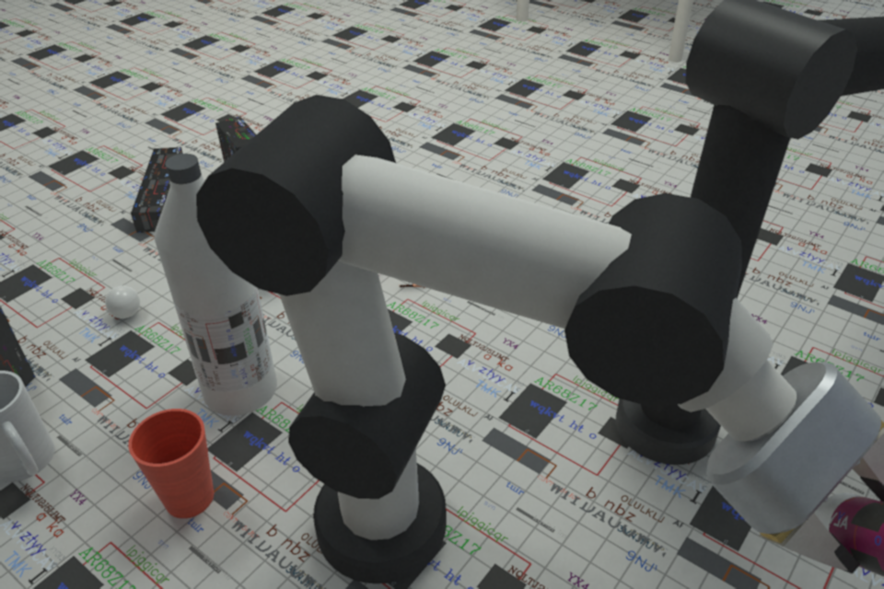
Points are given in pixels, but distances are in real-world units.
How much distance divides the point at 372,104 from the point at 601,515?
96.3 centimetres

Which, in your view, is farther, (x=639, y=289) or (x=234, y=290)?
(x=234, y=290)

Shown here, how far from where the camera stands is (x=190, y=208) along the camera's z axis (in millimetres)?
749

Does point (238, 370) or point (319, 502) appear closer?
point (319, 502)

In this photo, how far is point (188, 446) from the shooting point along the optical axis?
31.89 inches

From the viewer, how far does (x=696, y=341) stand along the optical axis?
1.558ft

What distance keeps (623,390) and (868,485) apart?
7.73 inches

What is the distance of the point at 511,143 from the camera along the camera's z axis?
138.2cm

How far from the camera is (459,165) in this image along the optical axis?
1.327m

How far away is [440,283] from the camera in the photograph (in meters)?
0.526

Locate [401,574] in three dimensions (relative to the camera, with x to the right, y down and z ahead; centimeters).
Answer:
(-3.8, 26.4, 73.9)

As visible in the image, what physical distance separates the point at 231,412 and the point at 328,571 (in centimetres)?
23.9

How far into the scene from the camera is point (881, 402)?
91.2cm

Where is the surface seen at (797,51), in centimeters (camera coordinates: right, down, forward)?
(25.5, -17.5, 56.4)

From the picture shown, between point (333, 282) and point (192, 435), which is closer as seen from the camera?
point (333, 282)

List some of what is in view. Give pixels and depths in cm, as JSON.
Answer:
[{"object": "ball", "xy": [122, 302], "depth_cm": 101.2}, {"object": "box", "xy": [153, 190], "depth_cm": 120.9}]

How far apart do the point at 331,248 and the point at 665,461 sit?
50.4 cm

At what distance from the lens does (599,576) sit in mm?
749
